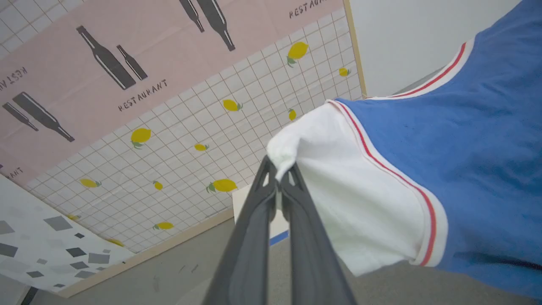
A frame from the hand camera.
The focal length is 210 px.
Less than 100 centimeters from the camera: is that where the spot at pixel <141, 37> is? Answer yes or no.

Yes.

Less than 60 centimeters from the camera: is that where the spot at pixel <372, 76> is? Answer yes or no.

No.

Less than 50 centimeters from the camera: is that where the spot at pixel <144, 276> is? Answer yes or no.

No.

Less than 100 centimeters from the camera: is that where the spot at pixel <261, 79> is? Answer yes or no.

Yes.

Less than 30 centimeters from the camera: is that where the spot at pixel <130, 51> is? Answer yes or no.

No.

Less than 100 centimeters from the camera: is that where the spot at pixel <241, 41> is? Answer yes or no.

Yes.

